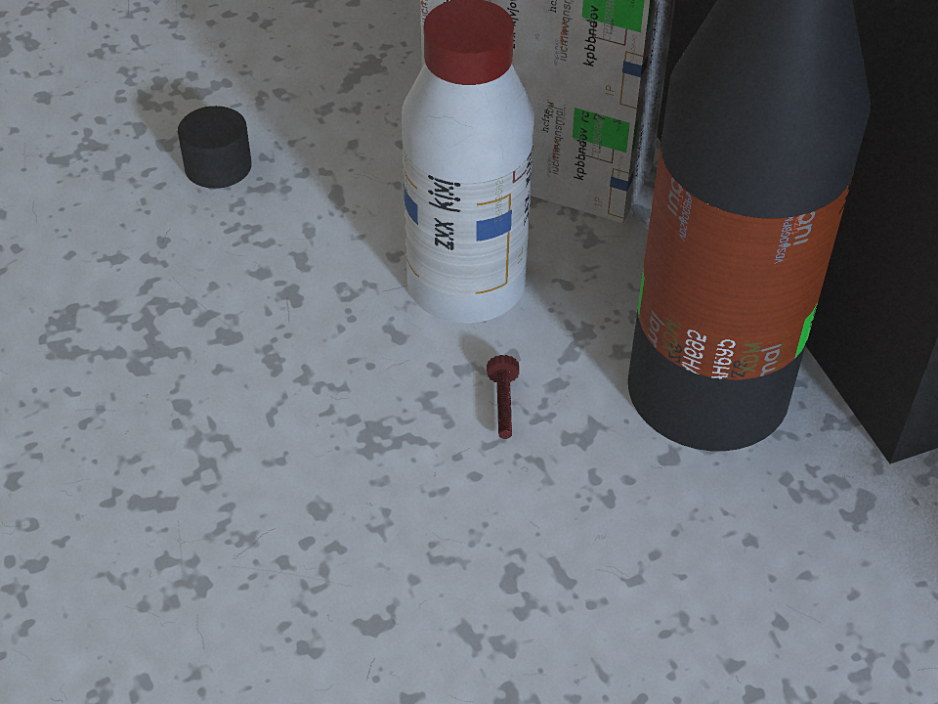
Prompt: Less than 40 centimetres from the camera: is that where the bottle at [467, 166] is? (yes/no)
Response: no

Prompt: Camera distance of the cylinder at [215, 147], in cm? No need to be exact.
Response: around 60 centimetres

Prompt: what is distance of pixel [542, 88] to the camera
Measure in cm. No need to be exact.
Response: around 57 centimetres

